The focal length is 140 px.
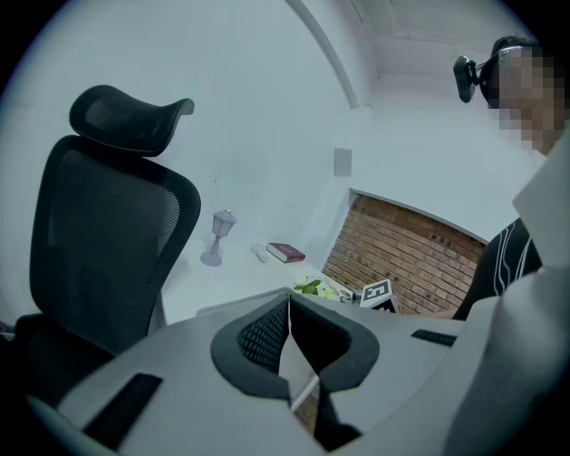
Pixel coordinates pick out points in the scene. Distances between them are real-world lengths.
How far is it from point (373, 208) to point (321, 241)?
0.532 m

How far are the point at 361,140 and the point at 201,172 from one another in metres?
1.250

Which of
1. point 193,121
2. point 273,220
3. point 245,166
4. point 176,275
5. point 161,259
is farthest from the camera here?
point 273,220

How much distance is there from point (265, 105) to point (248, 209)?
480mm

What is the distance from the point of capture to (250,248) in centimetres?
68.0

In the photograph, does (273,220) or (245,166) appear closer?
(245,166)

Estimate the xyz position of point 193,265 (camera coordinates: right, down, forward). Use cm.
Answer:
(-27.6, 11.2, 36.2)

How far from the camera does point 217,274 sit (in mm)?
381

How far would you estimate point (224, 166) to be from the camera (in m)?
0.485

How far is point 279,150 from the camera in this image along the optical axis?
2.039 feet

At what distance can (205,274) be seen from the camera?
35.3cm

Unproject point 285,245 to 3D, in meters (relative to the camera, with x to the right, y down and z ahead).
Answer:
(0.000, 0.114, 0.893)

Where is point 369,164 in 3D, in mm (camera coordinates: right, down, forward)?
(679, -514, 942)

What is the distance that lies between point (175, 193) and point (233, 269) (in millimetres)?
316

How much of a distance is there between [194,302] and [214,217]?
24.1 cm

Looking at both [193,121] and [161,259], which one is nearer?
[161,259]

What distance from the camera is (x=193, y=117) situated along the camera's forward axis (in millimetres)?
330

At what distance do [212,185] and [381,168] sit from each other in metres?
1.145

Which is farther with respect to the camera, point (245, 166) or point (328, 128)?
point (328, 128)

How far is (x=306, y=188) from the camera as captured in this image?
86.2 centimetres

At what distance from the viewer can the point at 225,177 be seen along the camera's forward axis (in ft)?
1.655

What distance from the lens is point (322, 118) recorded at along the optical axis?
2.350ft

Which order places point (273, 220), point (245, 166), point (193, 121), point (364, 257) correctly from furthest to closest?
point (364, 257)
point (273, 220)
point (245, 166)
point (193, 121)
